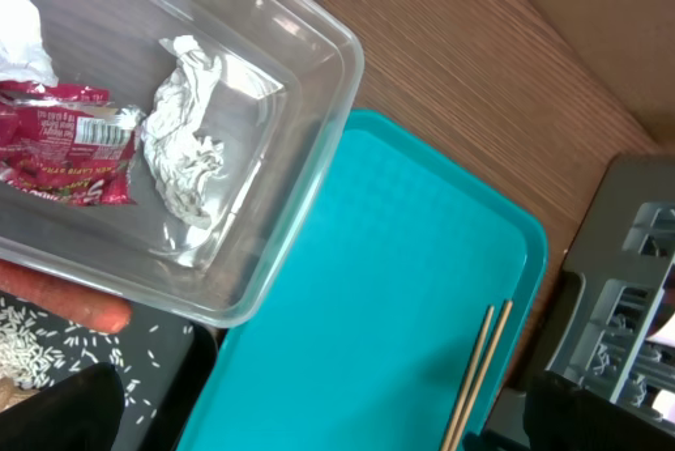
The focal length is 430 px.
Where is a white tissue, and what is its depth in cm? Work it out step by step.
Location: (183, 156)
Edge pixels: (182, 37), (182, 221)
Size in pixels = 221 - 37 = 184 px
Physical size ≈ 11.9 cm
Distance = focal length × physical size / size in pixels = 430 × 11.9 / 184 = 27.8 cm
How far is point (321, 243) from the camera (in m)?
0.364
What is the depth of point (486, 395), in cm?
45.2
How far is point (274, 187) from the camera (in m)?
0.316
